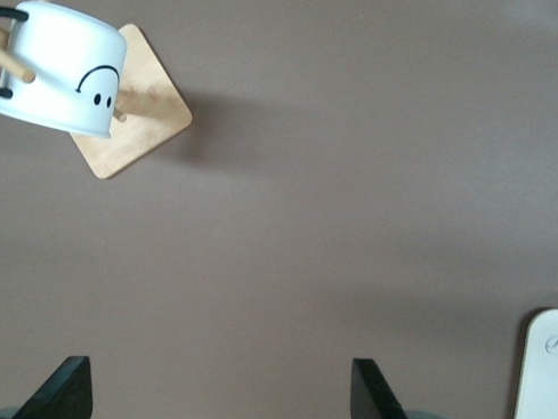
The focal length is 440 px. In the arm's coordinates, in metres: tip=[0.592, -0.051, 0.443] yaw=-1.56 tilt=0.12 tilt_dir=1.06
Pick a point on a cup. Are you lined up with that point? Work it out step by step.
Cup: at (74, 53)
Spot straight below the gripper: (276, 251)
Offset right in the picture ≈ -0.136 m
Offset up in the picture ≈ 0.181 m
Picture right, in the arm's axes = (cos(yaw), sin(yaw)) = (cos(-1.56), sin(-1.56)) = (0.011, -1.000)
Picture up, in the arm's axes = (-sin(yaw), cos(yaw)) = (1.000, 0.011)
Move = offset right × picture right + offset up × picture up = -0.136 × (0.011, -1.000) + 0.181 × (1.000, 0.011) = (0.180, 0.138) m
Goal = tip + move = (0.592, -0.051) + (0.180, 0.138) = (0.772, 0.087) m
Distance to move = √(0.180² + 0.138²) = 0.227 m
Lined up (within 0.02 m)? 0.227 ≥ 0.02, so no
